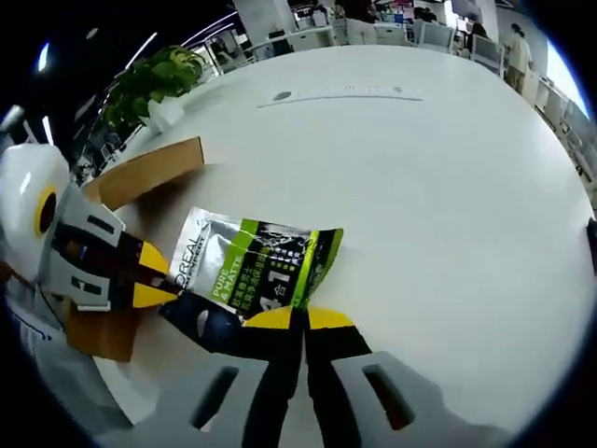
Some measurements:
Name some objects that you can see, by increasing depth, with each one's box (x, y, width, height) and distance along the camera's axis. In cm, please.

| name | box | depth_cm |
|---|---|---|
| black object | [159, 291, 83, 63] | 12.6 |
| white power strip | [259, 85, 164, 22] | 27.0 |

